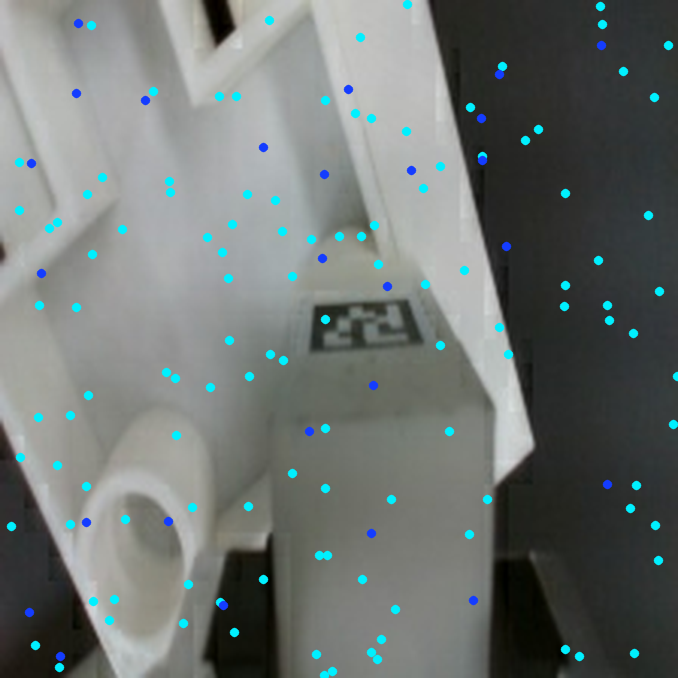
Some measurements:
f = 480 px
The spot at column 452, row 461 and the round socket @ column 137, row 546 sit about 0.127m from each other.
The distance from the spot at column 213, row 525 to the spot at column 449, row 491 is 0.109m.
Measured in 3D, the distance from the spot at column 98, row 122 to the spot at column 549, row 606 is 0.136m.
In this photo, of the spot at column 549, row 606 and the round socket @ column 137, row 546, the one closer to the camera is the spot at column 549, row 606.
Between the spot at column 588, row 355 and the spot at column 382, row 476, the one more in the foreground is the spot at column 382, row 476.
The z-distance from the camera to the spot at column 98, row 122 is 0.140m.
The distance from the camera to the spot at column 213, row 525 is 0.153m.
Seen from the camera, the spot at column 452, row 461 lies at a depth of 0.061m.
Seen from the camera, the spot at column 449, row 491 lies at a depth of 0.061m.
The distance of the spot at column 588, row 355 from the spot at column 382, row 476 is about 0.126m.
